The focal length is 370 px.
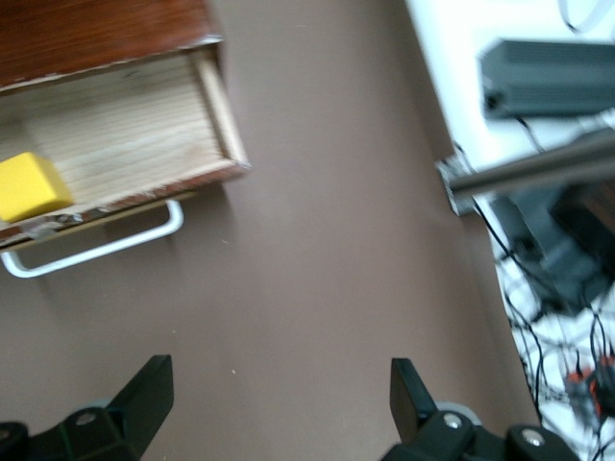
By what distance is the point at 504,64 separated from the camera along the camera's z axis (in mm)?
573

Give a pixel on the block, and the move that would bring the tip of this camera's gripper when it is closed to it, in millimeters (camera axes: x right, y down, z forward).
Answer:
(30, 185), offset (-248, -102, 176)

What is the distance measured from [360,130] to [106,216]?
39.9cm

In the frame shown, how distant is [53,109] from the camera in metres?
0.387

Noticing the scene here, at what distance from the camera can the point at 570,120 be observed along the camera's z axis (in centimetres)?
63.3

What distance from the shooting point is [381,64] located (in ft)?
2.012

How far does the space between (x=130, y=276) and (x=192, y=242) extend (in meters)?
0.096

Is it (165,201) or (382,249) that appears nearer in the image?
(165,201)

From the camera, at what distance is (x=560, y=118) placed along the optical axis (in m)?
0.626

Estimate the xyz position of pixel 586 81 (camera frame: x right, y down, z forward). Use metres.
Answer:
(0.467, -0.255, 0.622)

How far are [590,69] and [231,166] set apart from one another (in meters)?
0.647

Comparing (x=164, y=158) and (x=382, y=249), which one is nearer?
(x=164, y=158)

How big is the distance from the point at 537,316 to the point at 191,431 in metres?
0.594

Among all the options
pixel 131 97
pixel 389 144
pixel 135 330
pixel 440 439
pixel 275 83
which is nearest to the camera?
pixel 440 439

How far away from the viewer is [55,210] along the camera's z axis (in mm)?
362

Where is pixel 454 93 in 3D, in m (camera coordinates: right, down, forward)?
(0.223, -0.214, 0.572)

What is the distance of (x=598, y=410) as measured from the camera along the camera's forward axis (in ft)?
2.194

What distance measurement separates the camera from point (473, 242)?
63.8 centimetres
